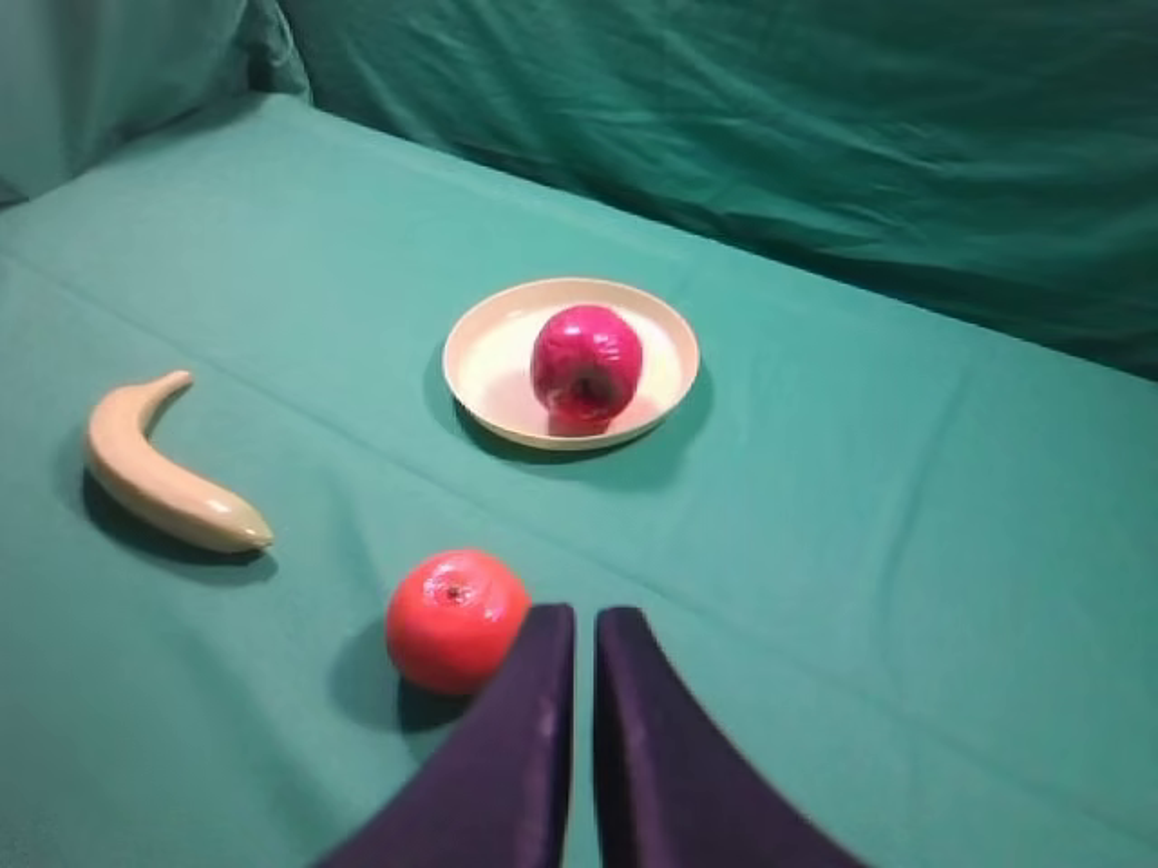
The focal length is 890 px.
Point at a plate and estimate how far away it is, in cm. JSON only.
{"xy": [487, 344], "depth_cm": 67.5}
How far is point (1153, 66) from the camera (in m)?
0.56
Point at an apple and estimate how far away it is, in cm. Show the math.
Position in the image: (583, 366)
Endpoints: (580, 432), (592, 306)
Apparent size = √((592 − 580)² + (432 − 306)²) = 127 px
True size ≈ 8.6 cm
Depth = focal length × true size / apparent size = 890 × 8.6 / 127 = 60.3 cm
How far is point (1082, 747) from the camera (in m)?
0.45
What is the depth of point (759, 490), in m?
0.57
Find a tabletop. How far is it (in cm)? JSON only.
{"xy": [905, 599], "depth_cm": 51.0}
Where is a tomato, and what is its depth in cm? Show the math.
Position in the image: (456, 621)
Endpoints: (414, 684), (489, 556)
Apparent size = √((489 − 414)² + (684 − 556)²) = 148 px
True size ≈ 7.3 cm
Depth = focal length × true size / apparent size = 890 × 7.3 / 148 = 43.9 cm
